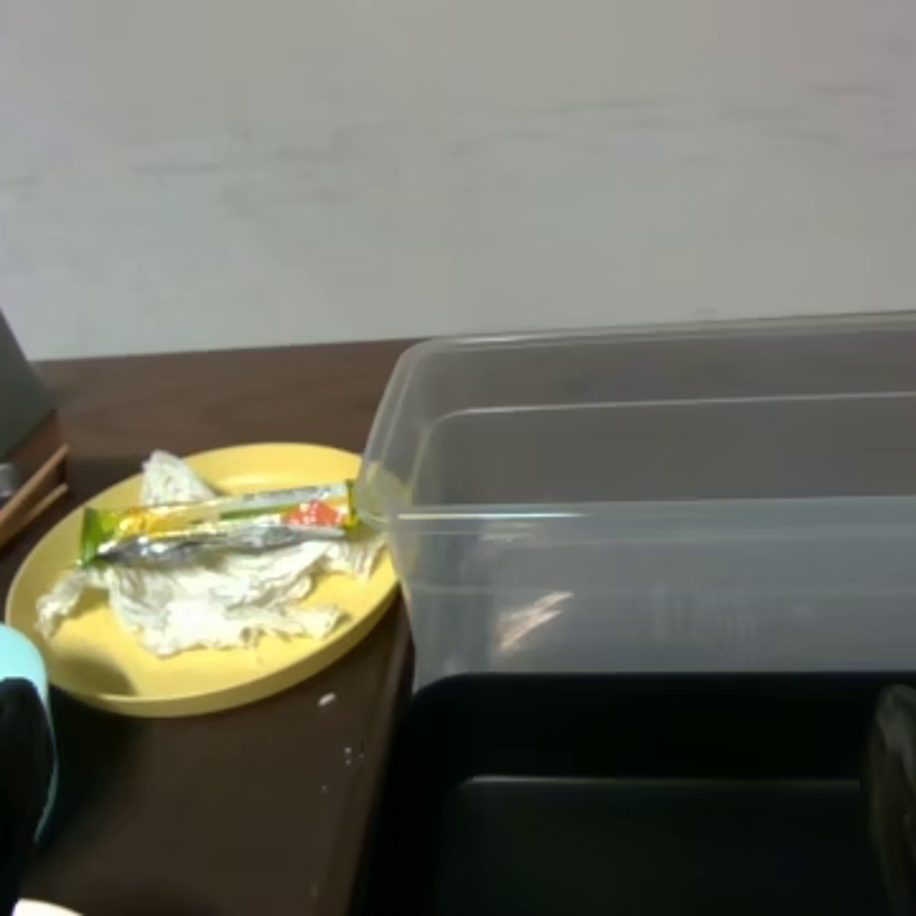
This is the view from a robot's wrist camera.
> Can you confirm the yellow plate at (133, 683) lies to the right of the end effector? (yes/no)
no
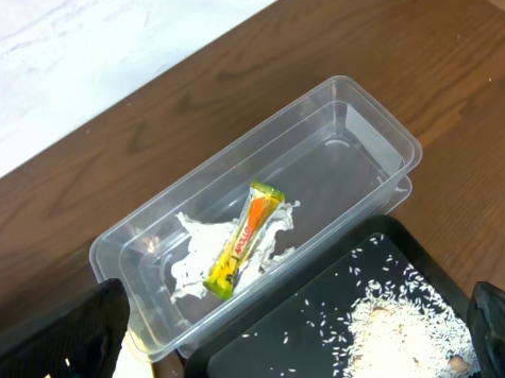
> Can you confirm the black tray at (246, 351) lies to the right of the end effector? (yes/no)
no
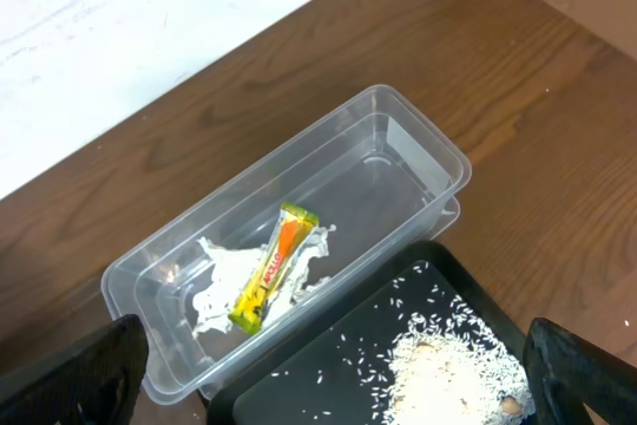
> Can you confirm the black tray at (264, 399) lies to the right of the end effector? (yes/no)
no
